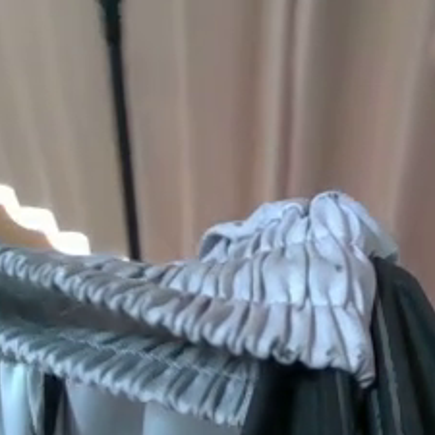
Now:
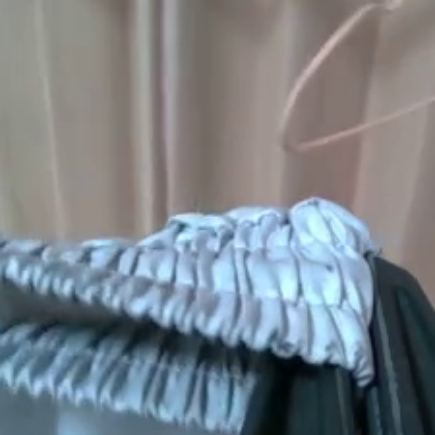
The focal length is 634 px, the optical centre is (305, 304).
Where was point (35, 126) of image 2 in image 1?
[170, 66]
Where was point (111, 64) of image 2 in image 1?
[247, 4]
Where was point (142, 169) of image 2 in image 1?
[270, 109]
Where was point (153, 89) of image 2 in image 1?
[287, 29]
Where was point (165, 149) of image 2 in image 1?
[294, 90]
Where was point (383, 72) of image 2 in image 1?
out of view
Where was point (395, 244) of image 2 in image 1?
out of view
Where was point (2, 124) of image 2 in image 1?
[140, 64]
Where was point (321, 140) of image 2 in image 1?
out of view
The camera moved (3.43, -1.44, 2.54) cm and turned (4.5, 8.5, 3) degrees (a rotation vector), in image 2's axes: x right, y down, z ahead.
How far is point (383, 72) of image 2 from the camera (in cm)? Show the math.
In image 1: out of view, so can't triangulate
Estimated depth ≈ 73.8 cm
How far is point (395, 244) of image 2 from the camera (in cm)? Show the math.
In image 1: out of view, so can't triangulate
Estimated depth ≈ 86.3 cm
